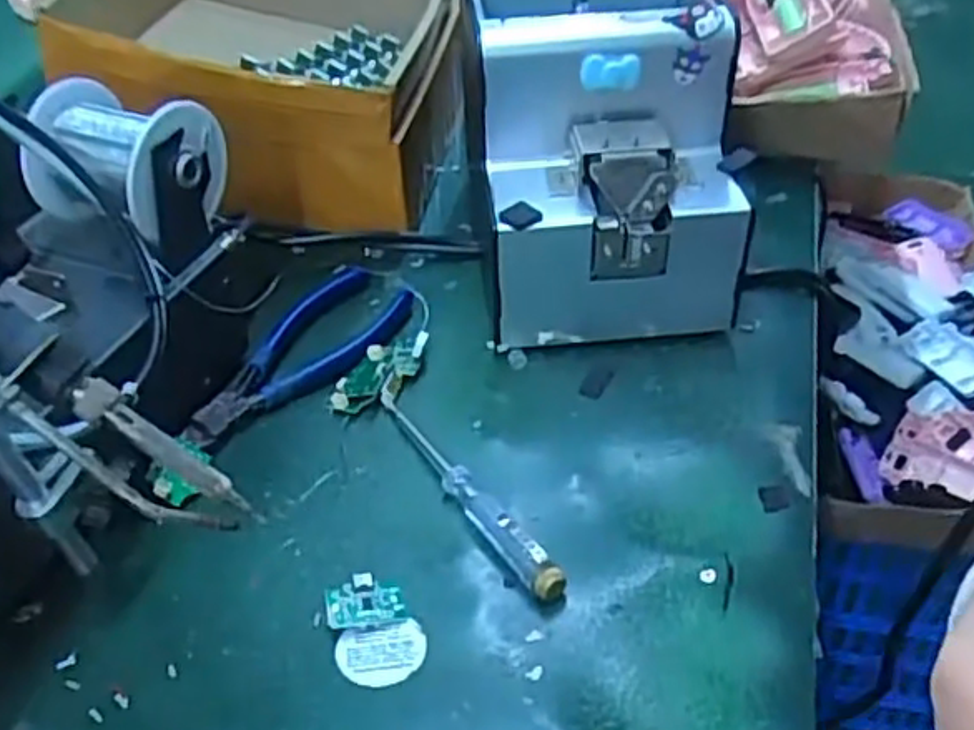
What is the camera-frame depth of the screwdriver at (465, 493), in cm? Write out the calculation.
Edges: (380, 397), (563, 600)
True span across the line of sight ≈ 12.1 cm
Span in pixels = √((563 − 380)² + (600 − 397)²) = 273 px
Focal length ≈ 960 px
Distance = focal length × true span / span in pixels = 960 × 12.1 / 273 = 42.5 cm
